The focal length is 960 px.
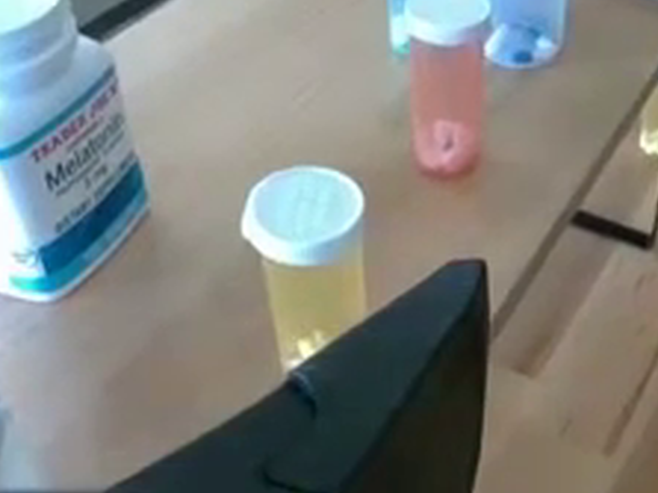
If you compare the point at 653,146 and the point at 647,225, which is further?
the point at 653,146

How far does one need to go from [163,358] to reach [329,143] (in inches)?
3.89

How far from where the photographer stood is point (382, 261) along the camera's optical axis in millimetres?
298

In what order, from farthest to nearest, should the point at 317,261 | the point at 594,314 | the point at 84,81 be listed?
the point at 594,314 > the point at 84,81 > the point at 317,261

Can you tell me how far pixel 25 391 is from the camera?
10.98 inches

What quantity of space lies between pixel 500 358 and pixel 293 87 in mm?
169

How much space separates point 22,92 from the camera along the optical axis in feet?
0.849

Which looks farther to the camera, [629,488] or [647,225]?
[647,225]

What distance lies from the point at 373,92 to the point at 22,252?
0.134 m

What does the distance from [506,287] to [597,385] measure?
17.3cm

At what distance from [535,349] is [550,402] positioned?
1.24 inches

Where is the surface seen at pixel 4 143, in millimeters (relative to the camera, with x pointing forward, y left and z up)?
(261, 77, 26)

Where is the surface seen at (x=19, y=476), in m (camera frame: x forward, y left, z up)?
(0.185, 0.050, -0.038)

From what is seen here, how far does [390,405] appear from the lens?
0.073m

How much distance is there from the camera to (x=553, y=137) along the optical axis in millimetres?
335

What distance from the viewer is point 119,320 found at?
11.54 inches

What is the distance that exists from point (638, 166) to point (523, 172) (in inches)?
9.72

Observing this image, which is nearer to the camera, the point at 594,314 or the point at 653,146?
the point at 594,314

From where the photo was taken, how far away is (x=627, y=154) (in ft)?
1.796

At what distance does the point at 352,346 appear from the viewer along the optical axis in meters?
0.084

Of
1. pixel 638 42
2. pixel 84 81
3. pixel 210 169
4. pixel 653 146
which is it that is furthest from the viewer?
pixel 653 146

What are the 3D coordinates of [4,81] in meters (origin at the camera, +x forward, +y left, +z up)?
(0.256, 0.076, 0.041)

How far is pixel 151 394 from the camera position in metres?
0.273
